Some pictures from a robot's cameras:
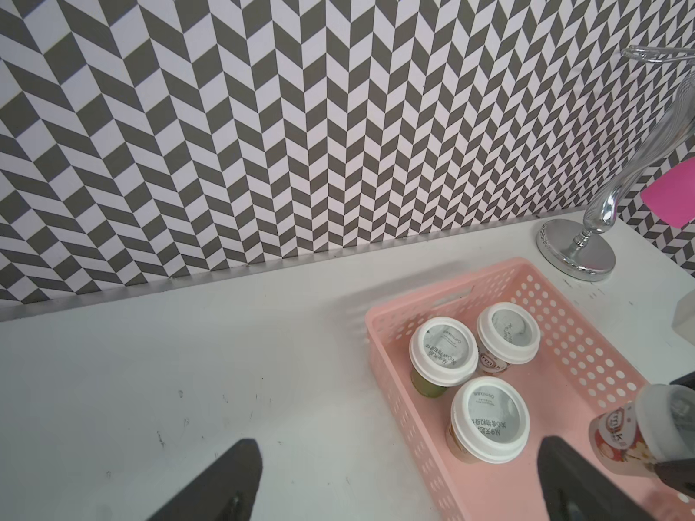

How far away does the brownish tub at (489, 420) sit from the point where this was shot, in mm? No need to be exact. Around 251 millimetres.
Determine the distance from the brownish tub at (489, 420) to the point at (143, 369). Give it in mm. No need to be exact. Around 372 millimetres.
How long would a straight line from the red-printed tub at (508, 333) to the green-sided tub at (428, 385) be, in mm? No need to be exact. Around 110 millimetres.
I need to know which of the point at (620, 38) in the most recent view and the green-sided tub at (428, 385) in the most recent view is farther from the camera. The point at (620, 38) in the most recent view.
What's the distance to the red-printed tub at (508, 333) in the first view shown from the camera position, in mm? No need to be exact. Around 317 millimetres.
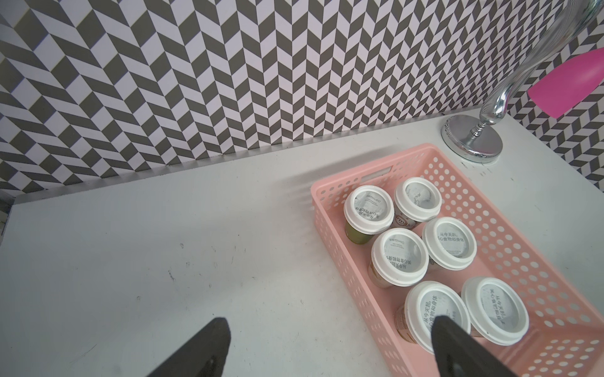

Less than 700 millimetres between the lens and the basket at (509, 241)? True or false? True.
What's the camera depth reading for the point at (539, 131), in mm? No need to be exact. Around 677 millimetres.
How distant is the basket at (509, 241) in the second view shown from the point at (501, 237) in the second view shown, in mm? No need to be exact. Around 11 millimetres.
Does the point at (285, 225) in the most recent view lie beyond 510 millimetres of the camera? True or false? False.
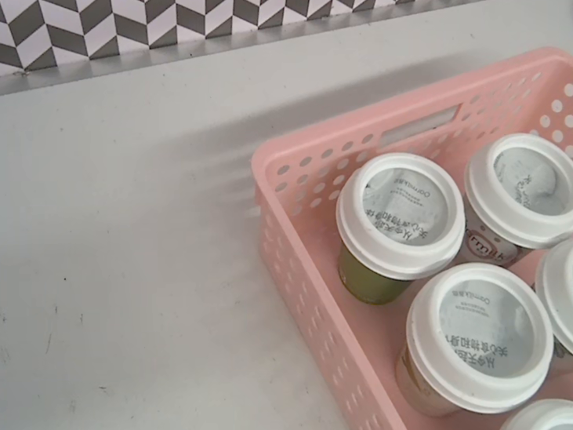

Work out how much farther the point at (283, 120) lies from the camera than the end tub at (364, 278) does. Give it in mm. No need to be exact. Around 110 millimetres.
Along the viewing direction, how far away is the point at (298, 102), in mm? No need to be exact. Around 440 millimetres.
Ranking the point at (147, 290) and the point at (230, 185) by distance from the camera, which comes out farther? The point at (230, 185).
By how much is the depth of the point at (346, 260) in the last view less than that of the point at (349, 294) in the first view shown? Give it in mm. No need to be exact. 119 millimetres.
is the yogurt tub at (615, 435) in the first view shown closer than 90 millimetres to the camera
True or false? False.
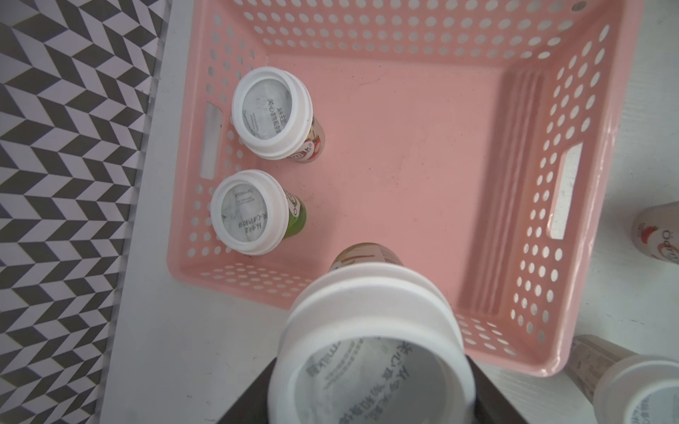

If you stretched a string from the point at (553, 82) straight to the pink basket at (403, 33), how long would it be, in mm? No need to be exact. Around 145 millimetres.
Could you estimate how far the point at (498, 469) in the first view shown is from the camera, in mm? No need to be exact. Around 285 millimetres.
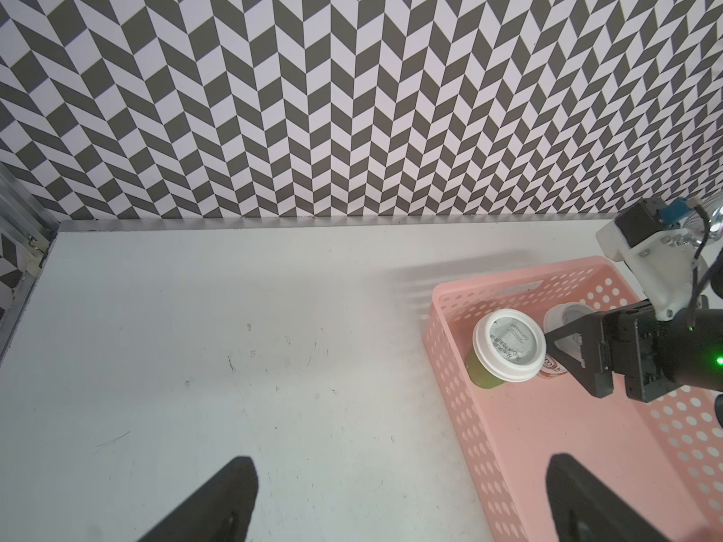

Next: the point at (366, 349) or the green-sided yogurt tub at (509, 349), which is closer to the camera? The green-sided yogurt tub at (509, 349).
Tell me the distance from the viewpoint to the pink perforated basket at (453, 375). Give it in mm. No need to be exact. Around 292 millimetres.
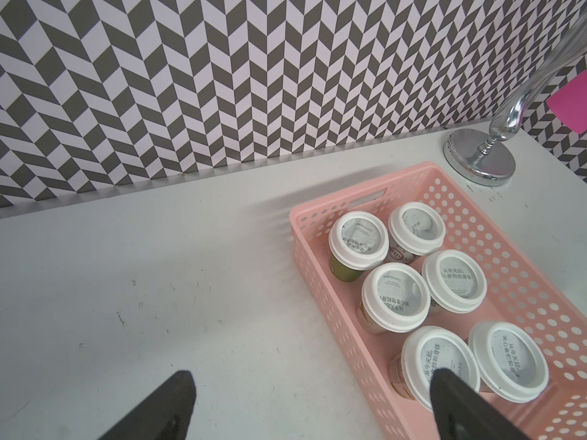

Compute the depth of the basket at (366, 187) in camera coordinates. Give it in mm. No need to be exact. Around 334 millimetres.
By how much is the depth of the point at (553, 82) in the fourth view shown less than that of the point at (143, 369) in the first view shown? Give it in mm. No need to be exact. 132 millimetres.
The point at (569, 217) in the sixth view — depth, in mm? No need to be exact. Around 485 millimetres.
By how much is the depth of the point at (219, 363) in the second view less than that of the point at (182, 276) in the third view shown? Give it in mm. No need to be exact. 258 millimetres.
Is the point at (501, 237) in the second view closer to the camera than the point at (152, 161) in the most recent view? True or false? True.
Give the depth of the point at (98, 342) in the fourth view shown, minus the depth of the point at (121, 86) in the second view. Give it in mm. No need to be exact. 72 millimetres.
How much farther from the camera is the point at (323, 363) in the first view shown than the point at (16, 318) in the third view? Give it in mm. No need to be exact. 49 millimetres.
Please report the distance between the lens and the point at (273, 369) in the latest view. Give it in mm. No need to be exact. Around 275 millimetres.
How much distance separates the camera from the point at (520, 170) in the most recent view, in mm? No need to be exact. Around 553 millimetres.
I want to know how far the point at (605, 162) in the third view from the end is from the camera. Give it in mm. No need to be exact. Around 159 millimetres.
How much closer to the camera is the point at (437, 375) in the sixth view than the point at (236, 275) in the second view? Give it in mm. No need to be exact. 228 millimetres.
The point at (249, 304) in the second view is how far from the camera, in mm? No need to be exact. Around 292 millimetres.
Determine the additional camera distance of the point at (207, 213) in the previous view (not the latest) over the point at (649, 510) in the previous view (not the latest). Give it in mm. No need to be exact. Around 170 millimetres.
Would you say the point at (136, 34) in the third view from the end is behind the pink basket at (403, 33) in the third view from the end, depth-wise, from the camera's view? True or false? True.
